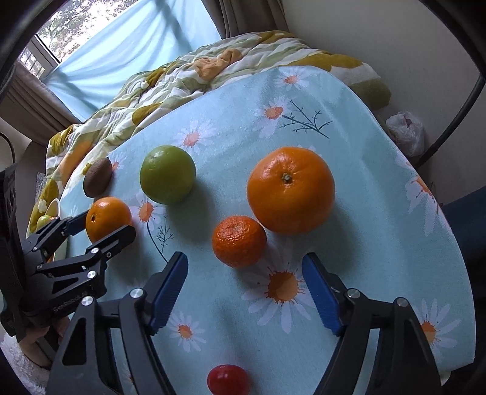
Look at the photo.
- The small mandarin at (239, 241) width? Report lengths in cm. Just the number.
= 3.6
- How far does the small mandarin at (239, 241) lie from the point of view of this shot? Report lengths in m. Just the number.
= 0.113
